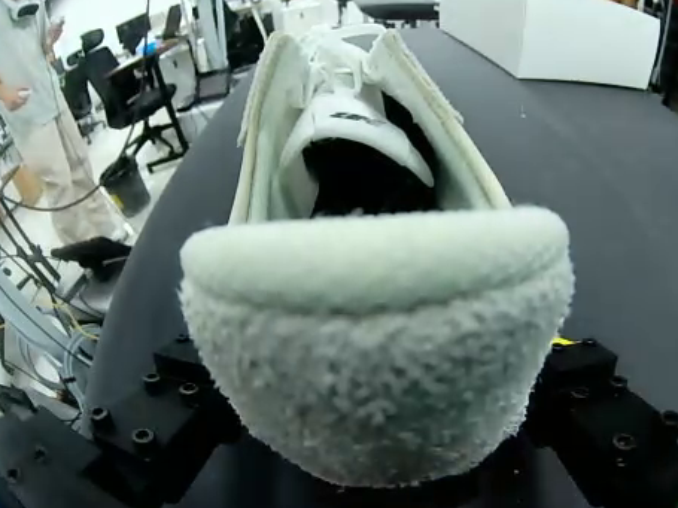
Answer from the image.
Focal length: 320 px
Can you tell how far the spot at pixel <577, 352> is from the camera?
Estimated at 63 mm.
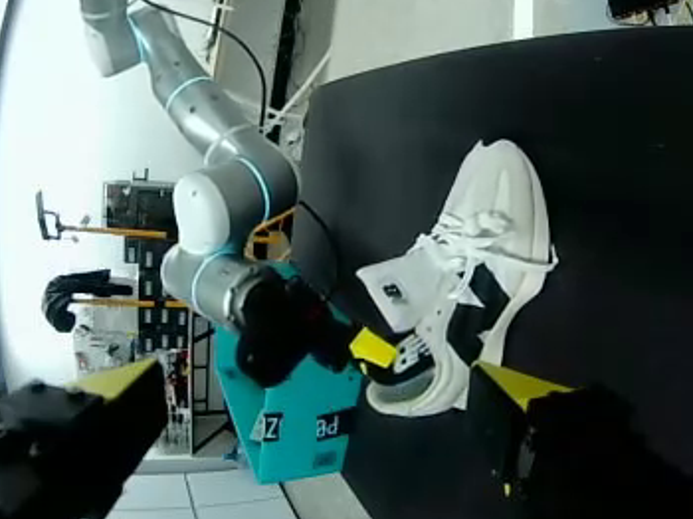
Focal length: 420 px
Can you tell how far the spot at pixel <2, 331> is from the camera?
Estimated at 2630 mm.
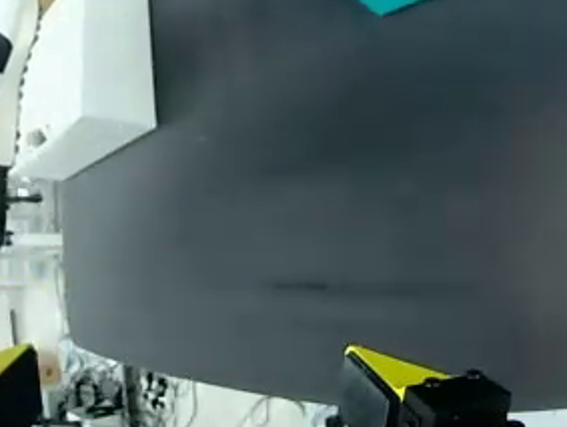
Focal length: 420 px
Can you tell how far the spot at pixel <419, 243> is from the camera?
Estimated at 401 mm.
